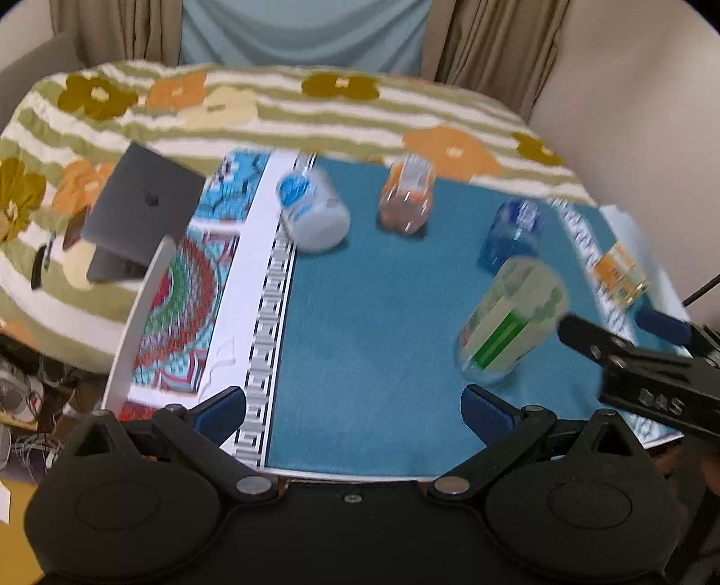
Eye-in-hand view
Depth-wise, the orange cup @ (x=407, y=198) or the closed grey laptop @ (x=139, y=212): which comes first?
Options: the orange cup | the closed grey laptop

the orange cup

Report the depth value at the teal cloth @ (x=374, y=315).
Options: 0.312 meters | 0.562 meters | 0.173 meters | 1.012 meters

0.312 meters

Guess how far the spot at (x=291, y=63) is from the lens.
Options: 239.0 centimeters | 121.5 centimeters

121.5 centimeters

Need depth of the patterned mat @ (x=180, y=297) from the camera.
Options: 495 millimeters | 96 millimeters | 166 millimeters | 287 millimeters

287 millimeters

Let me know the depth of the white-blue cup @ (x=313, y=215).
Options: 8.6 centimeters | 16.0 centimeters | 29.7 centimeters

29.7 centimeters

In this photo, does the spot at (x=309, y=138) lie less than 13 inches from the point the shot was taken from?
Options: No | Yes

No

